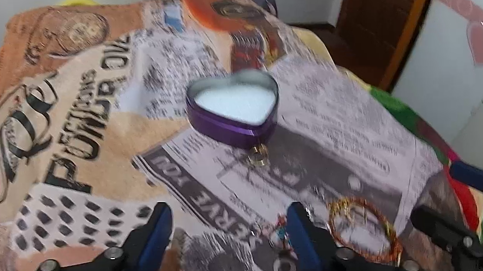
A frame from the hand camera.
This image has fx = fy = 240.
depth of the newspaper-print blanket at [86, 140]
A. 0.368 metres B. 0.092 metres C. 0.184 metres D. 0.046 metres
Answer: C.
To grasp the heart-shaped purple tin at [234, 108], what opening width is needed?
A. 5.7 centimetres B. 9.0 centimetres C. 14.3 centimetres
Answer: B.
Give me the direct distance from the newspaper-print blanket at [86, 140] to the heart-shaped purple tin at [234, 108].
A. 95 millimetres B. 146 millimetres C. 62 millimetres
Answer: B.
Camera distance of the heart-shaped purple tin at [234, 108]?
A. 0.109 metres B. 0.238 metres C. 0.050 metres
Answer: B.
